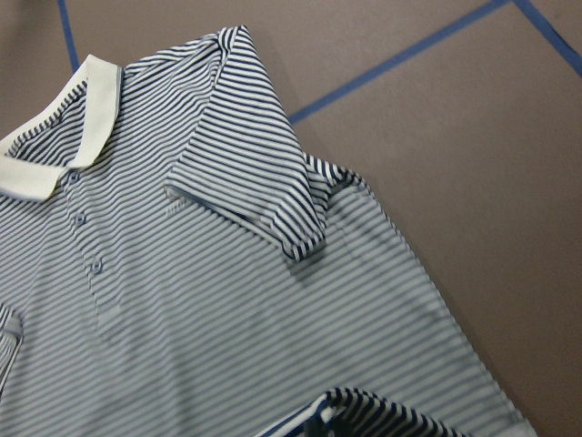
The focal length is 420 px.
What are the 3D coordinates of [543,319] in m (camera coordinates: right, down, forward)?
(0.159, 0.064, 0.265)

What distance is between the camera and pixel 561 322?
26.2 cm

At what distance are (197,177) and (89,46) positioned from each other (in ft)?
0.799

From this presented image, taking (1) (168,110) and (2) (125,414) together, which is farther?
(1) (168,110)

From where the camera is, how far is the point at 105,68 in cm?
44.4

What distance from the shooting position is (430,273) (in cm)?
29.5

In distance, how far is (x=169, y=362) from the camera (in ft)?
1.061

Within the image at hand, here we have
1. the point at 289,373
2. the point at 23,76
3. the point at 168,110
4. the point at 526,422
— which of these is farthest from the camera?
the point at 23,76

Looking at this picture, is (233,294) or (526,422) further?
(233,294)

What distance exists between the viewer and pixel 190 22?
0.444 meters

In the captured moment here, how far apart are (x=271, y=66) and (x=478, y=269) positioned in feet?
0.833

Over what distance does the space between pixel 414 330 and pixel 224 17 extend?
35.3cm

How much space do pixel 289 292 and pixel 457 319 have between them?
4.61 inches

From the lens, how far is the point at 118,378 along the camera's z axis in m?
0.335

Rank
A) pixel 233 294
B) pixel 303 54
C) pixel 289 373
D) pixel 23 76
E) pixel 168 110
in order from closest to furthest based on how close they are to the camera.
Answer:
pixel 289 373 < pixel 233 294 < pixel 303 54 < pixel 168 110 < pixel 23 76

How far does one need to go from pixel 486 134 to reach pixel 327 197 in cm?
12.6

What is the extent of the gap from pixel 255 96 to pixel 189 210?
0.116 m

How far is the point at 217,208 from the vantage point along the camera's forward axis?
1.170 ft

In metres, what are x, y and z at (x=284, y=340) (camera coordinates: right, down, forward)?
(-0.006, 0.088, 0.299)

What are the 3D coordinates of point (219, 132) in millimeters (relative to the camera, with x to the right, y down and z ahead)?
(-66, -77, 385)

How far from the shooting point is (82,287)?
37.8 cm

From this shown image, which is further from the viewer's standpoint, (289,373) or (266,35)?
(266,35)

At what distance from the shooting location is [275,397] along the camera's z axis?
293 mm
